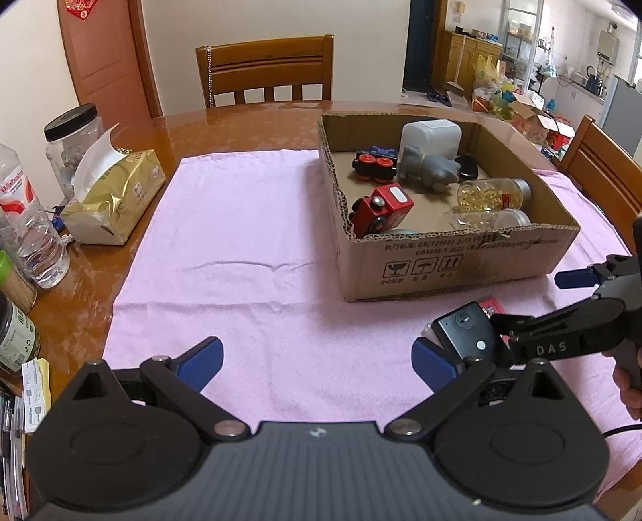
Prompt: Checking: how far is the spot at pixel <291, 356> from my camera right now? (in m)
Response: about 0.221m

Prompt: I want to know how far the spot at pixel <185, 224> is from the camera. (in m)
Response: about 0.316m

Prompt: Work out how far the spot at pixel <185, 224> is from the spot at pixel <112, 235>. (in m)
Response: about 0.090m

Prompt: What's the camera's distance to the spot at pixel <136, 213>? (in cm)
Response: about 31.2cm

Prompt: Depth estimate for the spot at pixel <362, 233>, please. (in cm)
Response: about 25.2cm

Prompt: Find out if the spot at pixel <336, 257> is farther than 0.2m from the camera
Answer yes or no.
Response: yes

